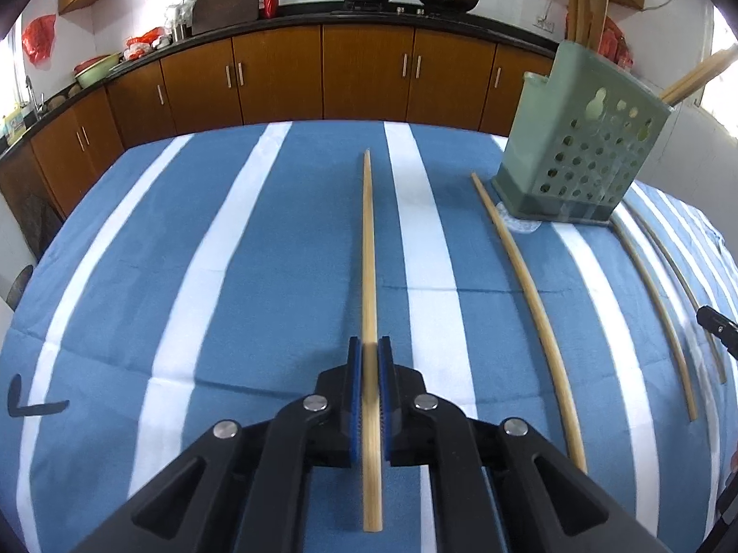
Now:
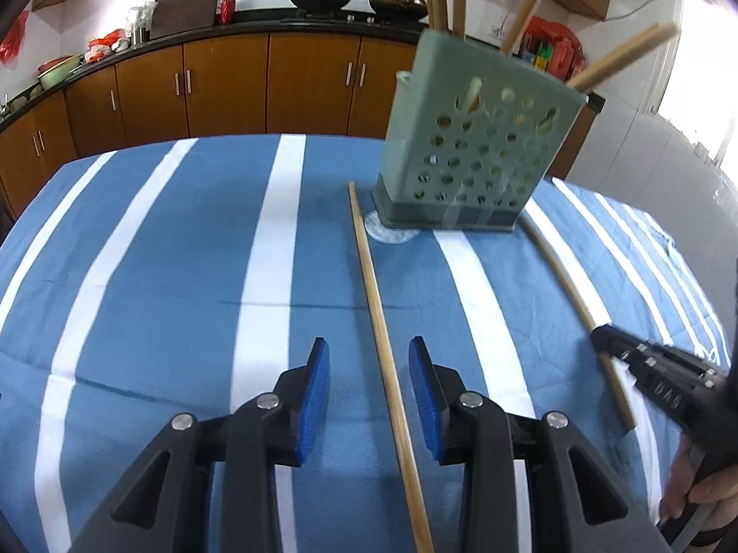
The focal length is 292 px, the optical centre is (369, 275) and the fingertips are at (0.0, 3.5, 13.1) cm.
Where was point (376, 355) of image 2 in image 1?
[536, 335]
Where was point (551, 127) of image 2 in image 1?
[647, 134]
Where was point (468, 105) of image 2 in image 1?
[594, 112]
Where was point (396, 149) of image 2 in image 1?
[526, 146]
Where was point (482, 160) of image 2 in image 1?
[597, 160]
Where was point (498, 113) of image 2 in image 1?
[613, 120]
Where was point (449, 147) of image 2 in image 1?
[576, 148]
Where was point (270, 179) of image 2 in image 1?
[392, 164]
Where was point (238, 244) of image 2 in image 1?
[384, 228]
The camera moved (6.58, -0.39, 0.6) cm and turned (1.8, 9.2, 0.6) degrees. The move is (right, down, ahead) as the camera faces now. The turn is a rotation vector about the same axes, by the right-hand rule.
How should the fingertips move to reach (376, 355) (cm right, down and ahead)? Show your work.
Same point in image 1: (536, 335)
Lens distortion: too large to triangulate
Depth by eye ≈ 14.4 cm
Right of the camera ≈ 0.3 cm
Down from the camera ≈ 4.1 cm
Offset = (right, down, depth) - fingertips = (0.3, 4.1, 14.4) - (0.0, 3.5, 13.1) = (0.3, 0.6, 1.3) cm
Is that point where the fingertips would close? maybe
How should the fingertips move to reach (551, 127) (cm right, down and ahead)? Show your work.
Same point in image 1: (647, 134)
Lens distortion: too large to triangulate
Depth by eye ≈ 15.8 cm
Right of the camera ≈ 12.9 cm
Down from the camera ≈ -10.5 cm
Offset = (right, down, depth) - fingertips = (12.9, -10.5, 15.8) - (0.0, 3.5, 13.1) = (12.9, -14.0, 2.7) cm
Is that point where the fingertips would close? no
